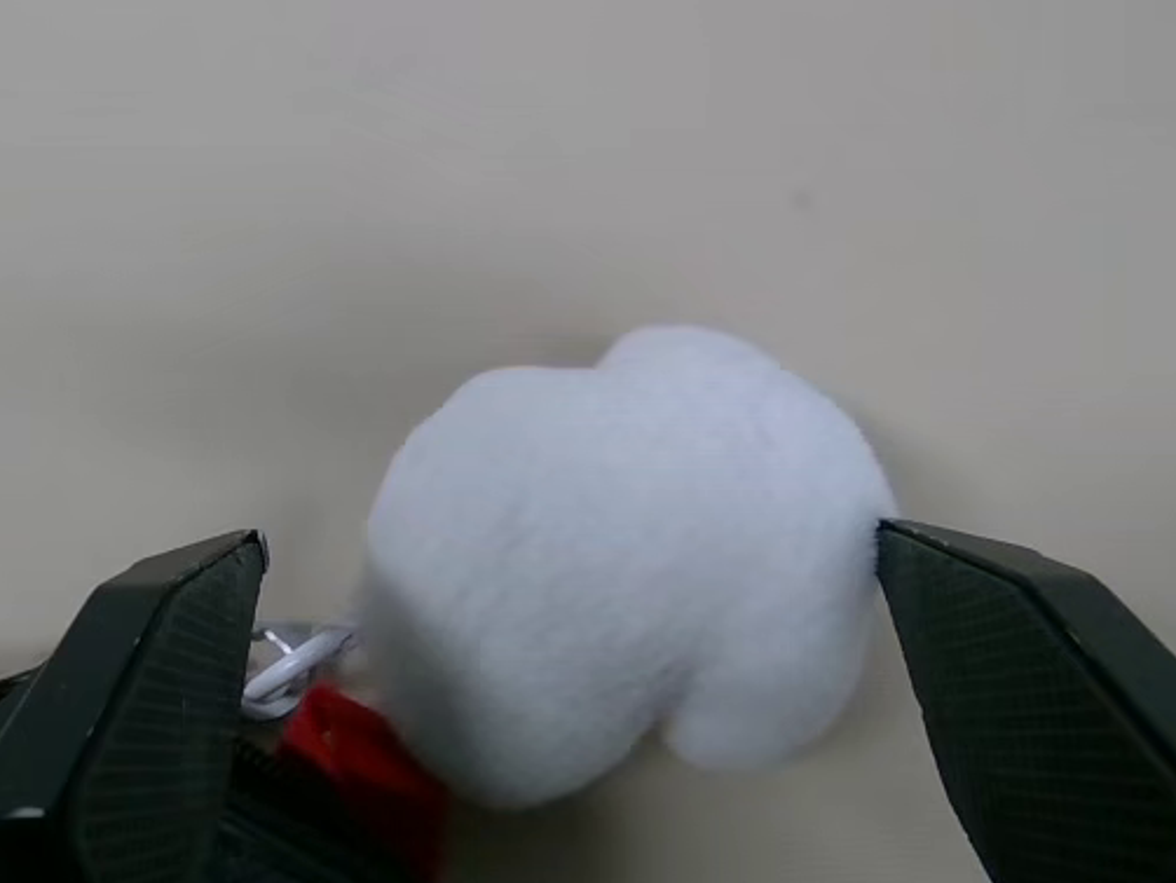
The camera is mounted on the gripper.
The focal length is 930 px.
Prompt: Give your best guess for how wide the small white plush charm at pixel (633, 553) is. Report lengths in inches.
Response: 1.6 inches

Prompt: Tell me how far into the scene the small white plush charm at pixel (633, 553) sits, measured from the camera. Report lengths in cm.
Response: 9.2 centimetres

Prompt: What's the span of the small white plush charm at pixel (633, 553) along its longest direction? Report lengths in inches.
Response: 2.4 inches

